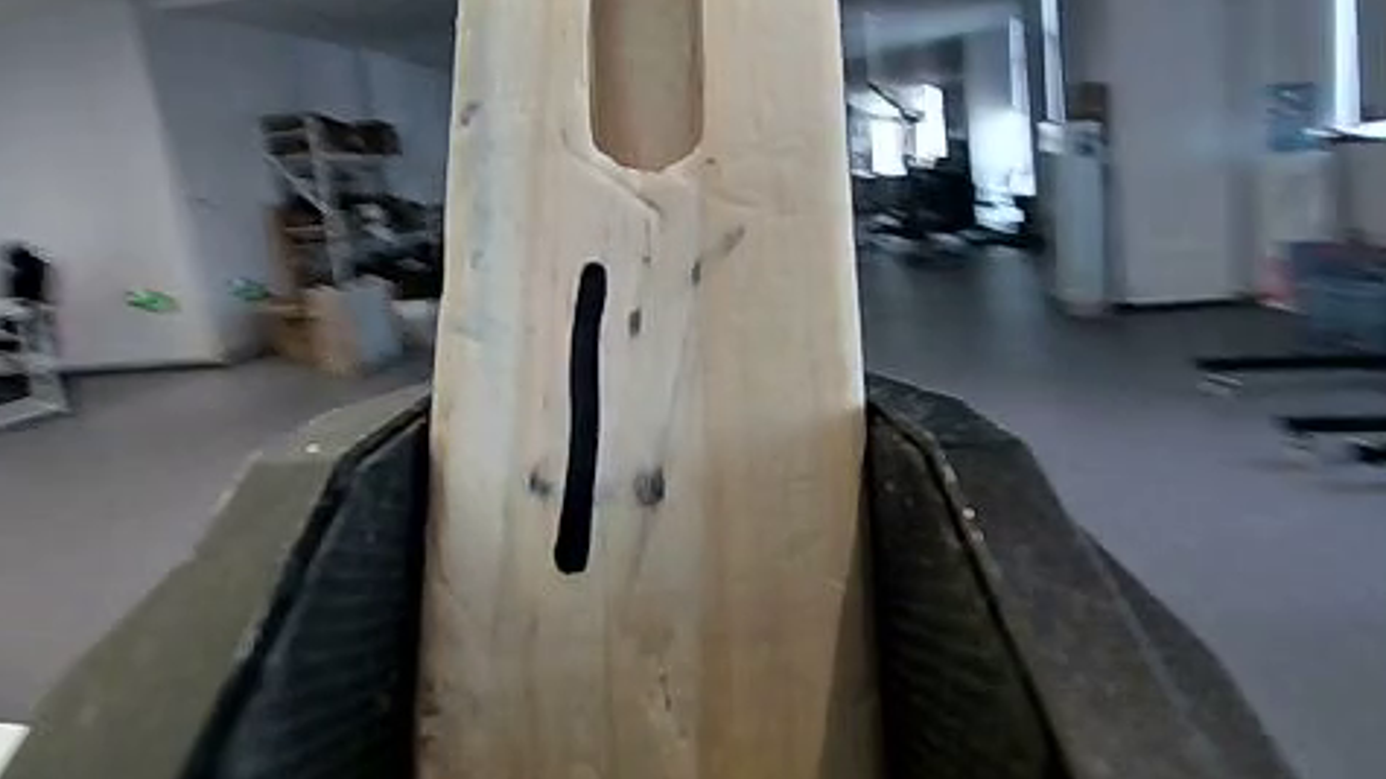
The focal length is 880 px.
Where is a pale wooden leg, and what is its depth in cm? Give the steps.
Location: (649, 199)
Opposite edges: (442, 315), (859, 315)
Size in pixels = 859 − 442 = 417 px
True size ≈ 3.9 cm
Distance = focal length × true size ÷ size in pixels = 880 × 3.9 ÷ 417 = 8.2 cm
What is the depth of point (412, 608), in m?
0.08
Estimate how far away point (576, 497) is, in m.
0.08
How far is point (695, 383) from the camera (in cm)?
8.0
